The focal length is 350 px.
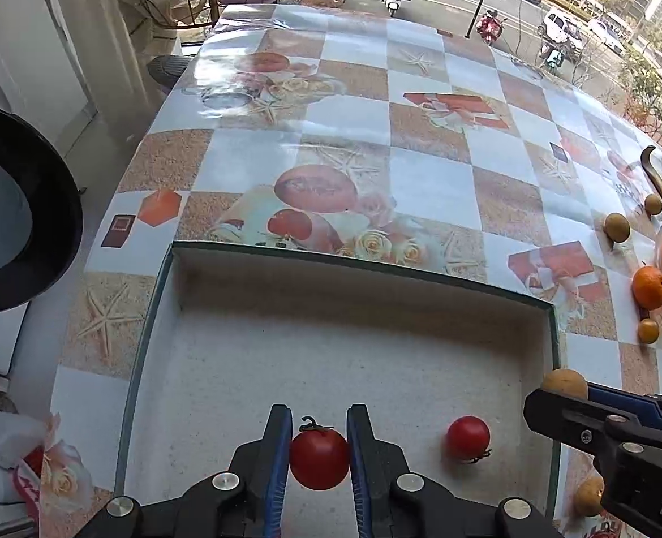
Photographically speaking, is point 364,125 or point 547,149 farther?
point 547,149

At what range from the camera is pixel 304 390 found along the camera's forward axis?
0.541 feet

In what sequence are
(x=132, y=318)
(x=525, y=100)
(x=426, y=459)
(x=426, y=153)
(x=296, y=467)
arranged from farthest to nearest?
(x=525, y=100)
(x=426, y=153)
(x=132, y=318)
(x=426, y=459)
(x=296, y=467)

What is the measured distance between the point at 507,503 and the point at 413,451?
0.107 metres

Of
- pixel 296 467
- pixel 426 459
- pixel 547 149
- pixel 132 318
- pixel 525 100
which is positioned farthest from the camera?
pixel 525 100

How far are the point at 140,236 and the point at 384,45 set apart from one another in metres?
0.314

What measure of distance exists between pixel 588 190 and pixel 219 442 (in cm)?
37.2

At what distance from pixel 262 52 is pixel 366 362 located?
313 mm

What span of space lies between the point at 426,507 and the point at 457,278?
0.410 feet

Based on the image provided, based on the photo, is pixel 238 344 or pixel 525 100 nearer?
pixel 238 344

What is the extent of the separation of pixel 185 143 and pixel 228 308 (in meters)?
0.142

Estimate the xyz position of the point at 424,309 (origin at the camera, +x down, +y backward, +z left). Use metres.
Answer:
(0.022, -0.190, -0.052)

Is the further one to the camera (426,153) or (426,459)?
(426,153)

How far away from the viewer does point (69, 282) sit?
2.374 ft

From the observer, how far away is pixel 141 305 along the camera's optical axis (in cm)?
18.0

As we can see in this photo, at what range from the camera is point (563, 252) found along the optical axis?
230mm

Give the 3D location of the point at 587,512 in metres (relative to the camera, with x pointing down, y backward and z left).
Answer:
(0.140, -0.132, -0.164)

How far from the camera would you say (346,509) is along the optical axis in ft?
0.455

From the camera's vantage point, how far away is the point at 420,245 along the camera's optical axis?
214mm

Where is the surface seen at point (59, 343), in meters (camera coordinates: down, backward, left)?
(0.150, -0.646, 0.658)

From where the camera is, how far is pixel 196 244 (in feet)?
0.531

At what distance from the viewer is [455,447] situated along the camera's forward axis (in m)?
0.145

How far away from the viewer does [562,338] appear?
19.8cm
